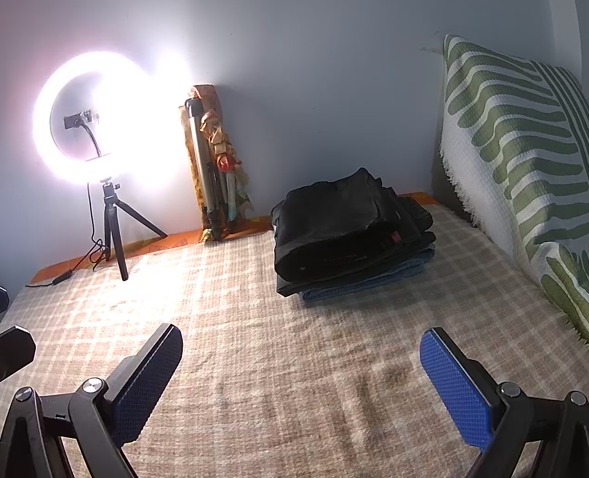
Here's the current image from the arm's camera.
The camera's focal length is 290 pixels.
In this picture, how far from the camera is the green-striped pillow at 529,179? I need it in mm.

Roughly 368 mm from the viewpoint.

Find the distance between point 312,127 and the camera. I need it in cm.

Depth: 57.1 cm.

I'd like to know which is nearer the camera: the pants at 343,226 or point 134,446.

It looks like point 134,446 is nearer.

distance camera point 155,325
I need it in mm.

I'd say 393 mm.

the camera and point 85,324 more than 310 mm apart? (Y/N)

Y

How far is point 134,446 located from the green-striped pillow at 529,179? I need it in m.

approx 0.702 m

